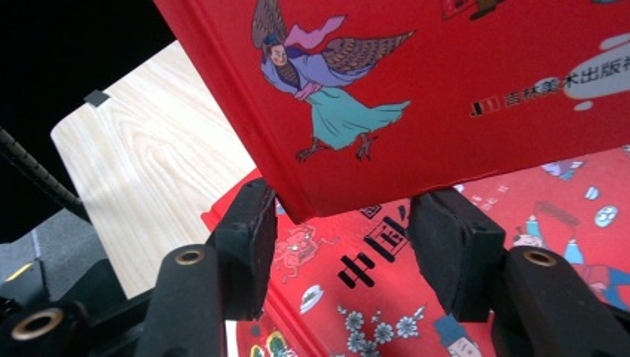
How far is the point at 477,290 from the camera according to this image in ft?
0.229

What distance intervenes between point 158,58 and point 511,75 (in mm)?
451

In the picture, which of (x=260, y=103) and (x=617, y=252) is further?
(x=617, y=252)

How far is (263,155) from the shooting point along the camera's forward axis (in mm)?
89

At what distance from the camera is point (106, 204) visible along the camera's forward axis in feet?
0.852

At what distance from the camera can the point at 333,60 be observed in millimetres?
73

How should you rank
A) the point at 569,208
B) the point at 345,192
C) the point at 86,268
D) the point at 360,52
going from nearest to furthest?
the point at 360,52, the point at 345,192, the point at 569,208, the point at 86,268

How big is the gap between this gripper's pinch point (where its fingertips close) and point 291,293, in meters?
0.051

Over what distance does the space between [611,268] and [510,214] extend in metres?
0.034

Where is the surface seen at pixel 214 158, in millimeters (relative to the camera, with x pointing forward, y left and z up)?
(253, 78, 15)

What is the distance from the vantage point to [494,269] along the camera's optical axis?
6.8 centimetres

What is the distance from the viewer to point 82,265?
3.862 ft

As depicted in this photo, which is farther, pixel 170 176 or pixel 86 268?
pixel 86 268

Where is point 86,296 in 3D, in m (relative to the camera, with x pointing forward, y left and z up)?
(0.272, 0.193, -0.101)

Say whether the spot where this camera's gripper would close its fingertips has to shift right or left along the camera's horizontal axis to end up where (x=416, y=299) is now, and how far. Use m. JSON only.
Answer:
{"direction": "right", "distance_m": 0.029}

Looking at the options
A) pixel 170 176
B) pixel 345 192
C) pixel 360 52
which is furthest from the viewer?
pixel 170 176

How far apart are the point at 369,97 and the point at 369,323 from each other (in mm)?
85

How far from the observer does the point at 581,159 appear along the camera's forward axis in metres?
0.131

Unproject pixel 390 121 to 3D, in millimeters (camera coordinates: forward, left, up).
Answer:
(78, -18, 14)

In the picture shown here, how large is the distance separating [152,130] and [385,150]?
0.956ft

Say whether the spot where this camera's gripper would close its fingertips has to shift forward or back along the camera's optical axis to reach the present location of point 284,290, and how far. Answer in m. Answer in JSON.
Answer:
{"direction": "forward", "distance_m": 0.024}

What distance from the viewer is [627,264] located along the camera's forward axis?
4.17 inches

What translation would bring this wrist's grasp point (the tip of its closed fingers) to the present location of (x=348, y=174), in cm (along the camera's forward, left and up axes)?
(-2.4, -0.1, 0.7)

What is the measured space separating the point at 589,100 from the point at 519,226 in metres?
0.072

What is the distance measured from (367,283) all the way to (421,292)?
2.0cm

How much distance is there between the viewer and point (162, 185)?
9.92 inches

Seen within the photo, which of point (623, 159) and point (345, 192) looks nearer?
point (345, 192)
